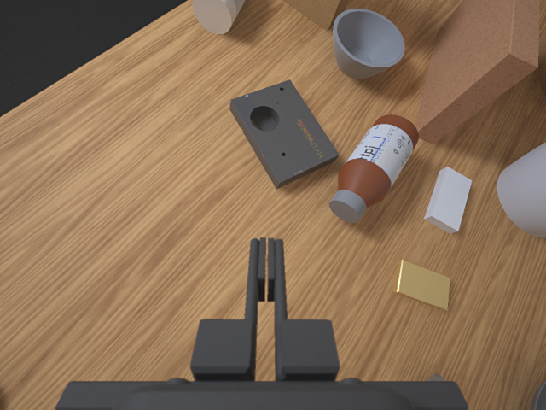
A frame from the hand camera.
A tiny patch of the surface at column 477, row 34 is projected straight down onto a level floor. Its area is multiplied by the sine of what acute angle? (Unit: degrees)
Approximately 0 degrees
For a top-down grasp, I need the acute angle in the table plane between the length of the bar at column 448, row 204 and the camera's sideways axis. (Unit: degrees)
Approximately 62 degrees
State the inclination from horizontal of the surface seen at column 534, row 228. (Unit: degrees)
Approximately 80 degrees
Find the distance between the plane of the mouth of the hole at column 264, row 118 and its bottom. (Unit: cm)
Approximately 1.4 cm
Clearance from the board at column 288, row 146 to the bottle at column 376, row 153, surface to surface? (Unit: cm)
Approximately 1.0 cm
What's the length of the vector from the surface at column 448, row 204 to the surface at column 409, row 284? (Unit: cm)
Approximately 9.7 cm
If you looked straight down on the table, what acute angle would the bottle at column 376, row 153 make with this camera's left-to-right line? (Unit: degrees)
Approximately 54 degrees
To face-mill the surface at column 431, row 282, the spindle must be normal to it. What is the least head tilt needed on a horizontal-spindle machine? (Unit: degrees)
Approximately 90 degrees
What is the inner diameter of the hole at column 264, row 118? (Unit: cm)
Approximately 3.0 cm
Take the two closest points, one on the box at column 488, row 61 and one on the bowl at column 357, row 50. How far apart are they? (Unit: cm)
Approximately 5.1 cm
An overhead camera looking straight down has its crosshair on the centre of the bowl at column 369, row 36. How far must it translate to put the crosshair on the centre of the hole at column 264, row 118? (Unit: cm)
Approximately 15.5 cm
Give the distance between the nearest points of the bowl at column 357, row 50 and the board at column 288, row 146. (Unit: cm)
Approximately 6.2 cm
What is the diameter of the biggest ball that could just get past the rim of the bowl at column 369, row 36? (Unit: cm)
Approximately 7.6 cm
